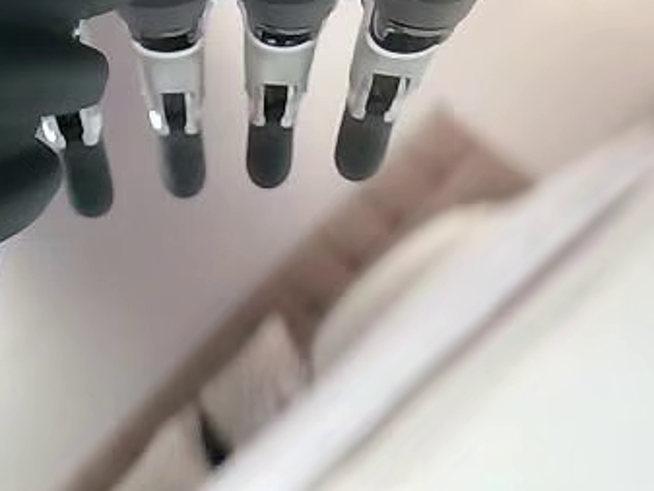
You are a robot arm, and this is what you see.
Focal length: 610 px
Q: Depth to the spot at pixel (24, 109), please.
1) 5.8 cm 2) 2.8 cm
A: 1
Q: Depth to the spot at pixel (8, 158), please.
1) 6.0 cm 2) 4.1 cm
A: 1
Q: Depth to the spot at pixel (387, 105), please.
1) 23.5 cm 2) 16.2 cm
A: 2
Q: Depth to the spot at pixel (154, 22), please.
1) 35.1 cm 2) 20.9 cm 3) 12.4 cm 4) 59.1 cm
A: 3
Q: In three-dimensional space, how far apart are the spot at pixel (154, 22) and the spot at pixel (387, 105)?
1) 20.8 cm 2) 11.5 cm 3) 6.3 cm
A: 3
